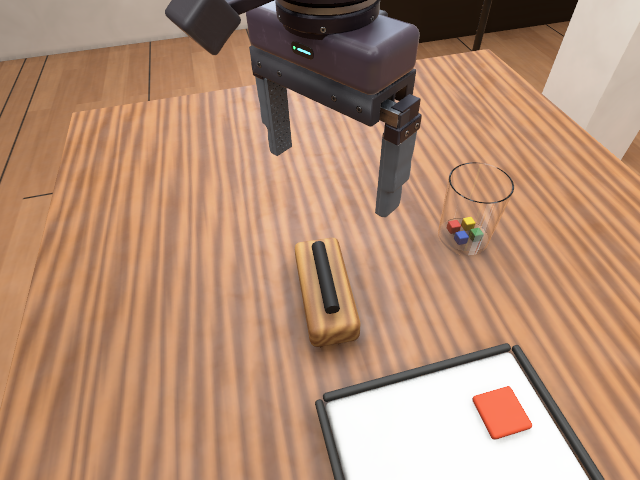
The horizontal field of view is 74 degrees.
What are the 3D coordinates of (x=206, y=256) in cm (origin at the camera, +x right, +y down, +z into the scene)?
(-14.6, 2.1, 54.9)

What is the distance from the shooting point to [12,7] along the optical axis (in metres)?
2.54

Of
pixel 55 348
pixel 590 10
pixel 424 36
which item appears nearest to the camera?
pixel 55 348

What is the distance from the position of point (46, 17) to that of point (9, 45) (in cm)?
31.2

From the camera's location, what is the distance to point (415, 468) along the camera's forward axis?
367mm

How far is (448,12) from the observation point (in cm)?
262.8

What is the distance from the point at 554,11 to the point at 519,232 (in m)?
2.99

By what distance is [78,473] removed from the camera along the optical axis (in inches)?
15.09

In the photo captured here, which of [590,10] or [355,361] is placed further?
[590,10]

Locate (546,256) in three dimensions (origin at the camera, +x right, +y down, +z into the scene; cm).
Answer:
(28.3, 2.1, 53.3)

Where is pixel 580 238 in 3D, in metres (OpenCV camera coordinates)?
(0.337, -0.002, 0.551)

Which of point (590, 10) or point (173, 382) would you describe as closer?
point (173, 382)

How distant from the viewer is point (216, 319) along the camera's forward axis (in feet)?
1.59

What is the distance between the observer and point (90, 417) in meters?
0.42

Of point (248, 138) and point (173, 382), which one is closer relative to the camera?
point (173, 382)

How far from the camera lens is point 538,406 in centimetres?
39.9

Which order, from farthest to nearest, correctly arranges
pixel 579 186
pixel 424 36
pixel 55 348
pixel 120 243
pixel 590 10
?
pixel 424 36 → pixel 590 10 → pixel 579 186 → pixel 120 243 → pixel 55 348

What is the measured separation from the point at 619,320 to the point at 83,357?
58.7 centimetres

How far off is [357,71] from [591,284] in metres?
0.42

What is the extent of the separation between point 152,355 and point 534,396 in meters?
0.39

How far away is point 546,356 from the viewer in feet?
1.46

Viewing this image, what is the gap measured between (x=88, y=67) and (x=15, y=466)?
2.83 m

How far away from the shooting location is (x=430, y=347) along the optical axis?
0.46 meters
